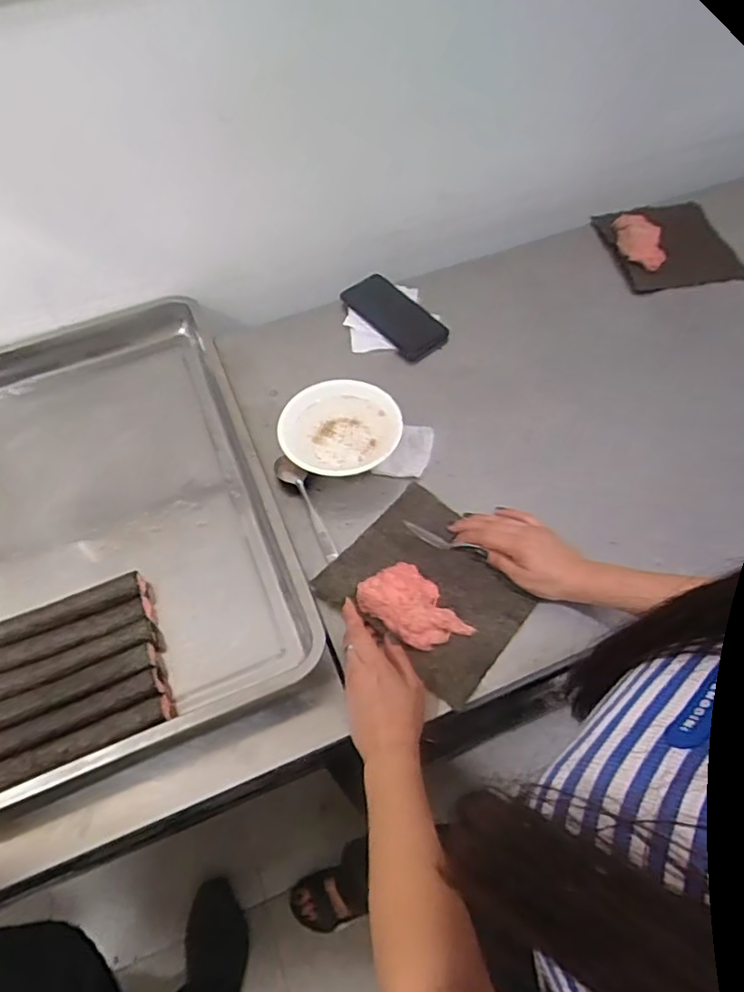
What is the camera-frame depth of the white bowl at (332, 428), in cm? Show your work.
Opposite edges: (276, 428), (403, 428)
Physical size parallel to the image plane ≈ 15.9 cm
Apparent size = 403 - 276 = 127 px
Focal length ≈ 590 px
Depth = focal length · physical size / apparent size = 590 · 15.9 / 127 = 73.9 cm
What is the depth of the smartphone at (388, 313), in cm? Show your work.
Opposite edges: (356, 283), (434, 352)
Physical size parallel to the image plane ≈ 15.6 cm
Apparent size = √((434 - 356)² + (352 - 283)²) = 104 px
Depth = focal length · physical size / apparent size = 590 · 15.6 / 104 = 88.5 cm
